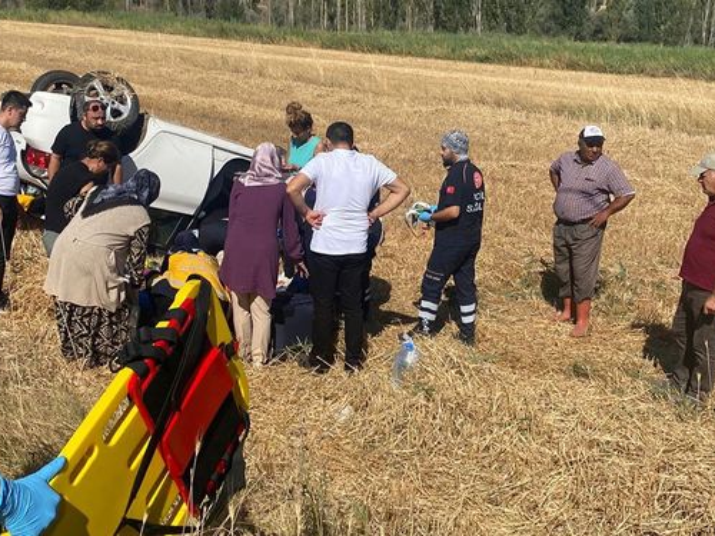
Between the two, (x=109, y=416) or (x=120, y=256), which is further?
(x=120, y=256)

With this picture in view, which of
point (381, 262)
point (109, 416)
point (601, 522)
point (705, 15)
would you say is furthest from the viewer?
point (705, 15)

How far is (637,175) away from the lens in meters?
12.4

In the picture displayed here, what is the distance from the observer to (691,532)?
3.80 metres

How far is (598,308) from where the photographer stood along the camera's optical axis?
7369 millimetres

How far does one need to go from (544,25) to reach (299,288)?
6838 cm

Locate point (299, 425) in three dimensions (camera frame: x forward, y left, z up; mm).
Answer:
(4704, 338, -917)

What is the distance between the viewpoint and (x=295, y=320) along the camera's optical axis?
608 cm

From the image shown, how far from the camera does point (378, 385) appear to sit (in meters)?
4.95

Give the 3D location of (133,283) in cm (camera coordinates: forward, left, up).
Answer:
(535, 150, -11)

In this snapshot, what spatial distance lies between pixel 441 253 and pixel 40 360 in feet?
9.88

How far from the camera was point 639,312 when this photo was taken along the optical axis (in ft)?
23.7

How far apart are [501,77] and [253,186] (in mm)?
23399

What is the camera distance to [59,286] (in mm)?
5216

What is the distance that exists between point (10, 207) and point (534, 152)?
995cm

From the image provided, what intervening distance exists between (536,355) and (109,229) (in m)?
3.35

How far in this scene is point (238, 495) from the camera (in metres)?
3.54

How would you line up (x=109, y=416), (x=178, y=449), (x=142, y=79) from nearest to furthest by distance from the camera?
1. (x=109, y=416)
2. (x=178, y=449)
3. (x=142, y=79)

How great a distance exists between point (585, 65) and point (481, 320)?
2929cm

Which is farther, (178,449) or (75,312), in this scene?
(75,312)

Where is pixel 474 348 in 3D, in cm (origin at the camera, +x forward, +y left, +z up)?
(624, -89, -61)

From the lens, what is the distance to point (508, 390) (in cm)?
479
